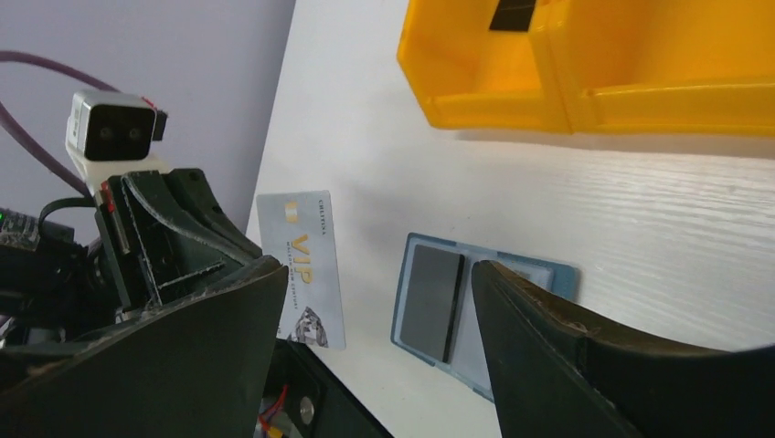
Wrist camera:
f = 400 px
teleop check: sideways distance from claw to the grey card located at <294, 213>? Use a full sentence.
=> To line the gripper up with the grey card located at <294, 213>, it needs to move 4.6 cm to the left.
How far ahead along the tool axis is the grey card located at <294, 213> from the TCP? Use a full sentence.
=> The forward distance from the fingertips along the tool axis to the grey card located at <294, 213> is 5.7 cm.
